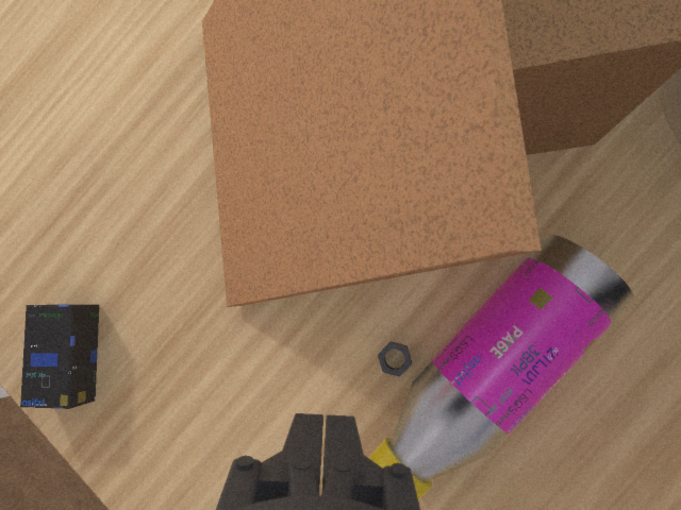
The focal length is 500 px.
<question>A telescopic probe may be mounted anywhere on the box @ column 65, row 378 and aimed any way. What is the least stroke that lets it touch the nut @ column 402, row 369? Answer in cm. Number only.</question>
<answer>16.7</answer>
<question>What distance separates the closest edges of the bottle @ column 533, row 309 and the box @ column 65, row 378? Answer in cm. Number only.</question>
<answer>16.4</answer>
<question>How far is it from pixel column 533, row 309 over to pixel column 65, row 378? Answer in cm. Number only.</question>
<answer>24.6</answer>
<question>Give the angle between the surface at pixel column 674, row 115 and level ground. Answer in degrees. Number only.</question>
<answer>76</answer>
